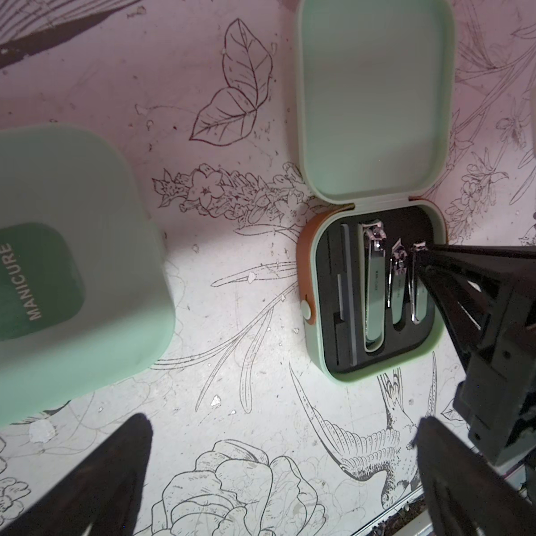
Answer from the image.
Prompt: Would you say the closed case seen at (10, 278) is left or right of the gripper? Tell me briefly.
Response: Left, judging by the image.

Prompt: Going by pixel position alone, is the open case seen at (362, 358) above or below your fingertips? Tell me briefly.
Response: In the 2D image, the open case seen at (362, 358) is above the fingertips.

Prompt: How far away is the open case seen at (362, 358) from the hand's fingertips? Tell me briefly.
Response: Estimated at 12.5 cm.

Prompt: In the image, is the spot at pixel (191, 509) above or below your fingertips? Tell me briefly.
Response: The spot at pixel (191, 509) appears below the fingertips in the image.

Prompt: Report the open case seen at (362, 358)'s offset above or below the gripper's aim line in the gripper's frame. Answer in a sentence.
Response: The up/down offset of the open case seen at (362, 358) from the tool axis, in the gripper's frame, is 6.0 cm down.

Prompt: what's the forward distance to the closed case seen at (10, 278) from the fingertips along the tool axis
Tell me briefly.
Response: Close to 4.2 cm.

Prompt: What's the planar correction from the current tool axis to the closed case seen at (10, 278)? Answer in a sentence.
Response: It's 11.0 cm to the left and 2.9 cm up in the gripper's frame.

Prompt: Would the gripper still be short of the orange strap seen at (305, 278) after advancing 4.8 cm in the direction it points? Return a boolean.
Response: True

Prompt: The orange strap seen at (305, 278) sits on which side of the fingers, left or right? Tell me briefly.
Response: Hmm, right.

